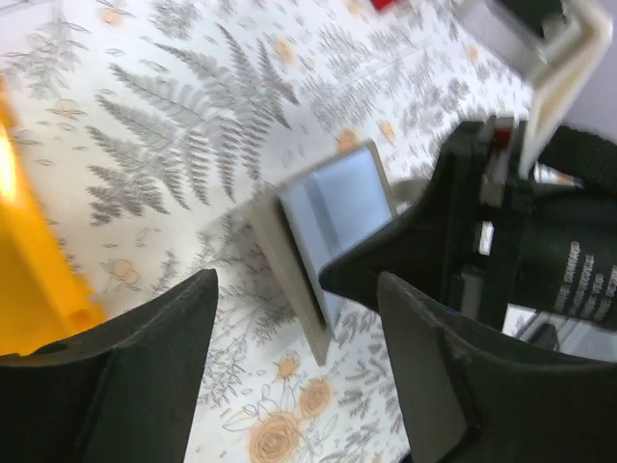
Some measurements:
[request] Checking: how far is the spot at <150, 306> from my camera right now?
[reply] Roughly 10.3 centimeters.
[request] what depth is the spot at <61, 87> at
[reply] That's 19.5 centimeters.
[request] Depth reading at the spot at <64, 97>?
[reply] Around 19.6 centimeters.
[request] What distance is the spot at <126, 200> from the camera at?
[reply] It's roughly 21.4 centimeters from the lens.
[request] Tell me the distance from the viewpoint to the spot at <215, 281>.
[reply] The depth is 14.7 centimeters.
[request] Tell me the distance between the spot at <150, 306> and the spot at <64, 97>.
[reply] It comes to 15.5 centimeters.
